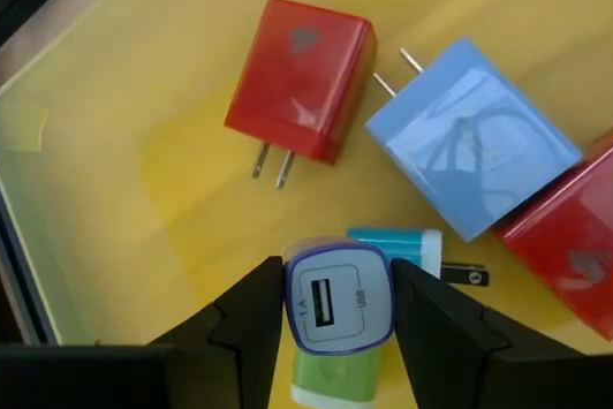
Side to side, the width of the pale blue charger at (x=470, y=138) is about 5.4 cm.
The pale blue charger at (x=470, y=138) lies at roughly 12.3 cm from the camera.
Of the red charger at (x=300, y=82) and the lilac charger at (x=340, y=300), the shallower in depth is the lilac charger.
